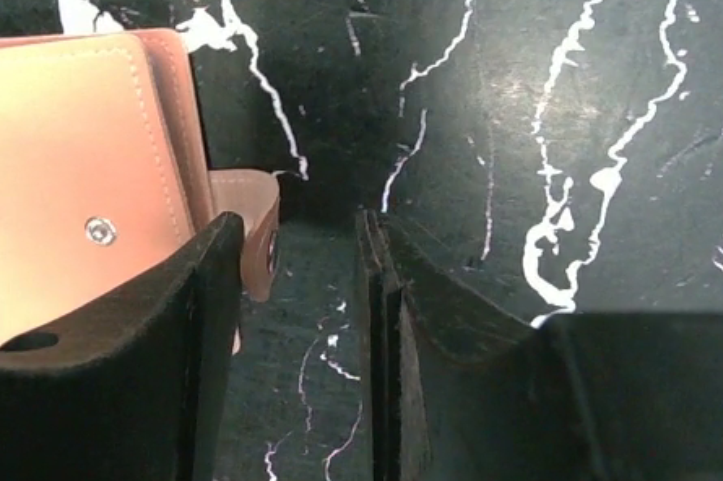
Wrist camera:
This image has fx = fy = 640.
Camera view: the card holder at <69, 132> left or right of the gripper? Left.
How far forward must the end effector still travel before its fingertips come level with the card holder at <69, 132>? Approx. 0.8 inches.
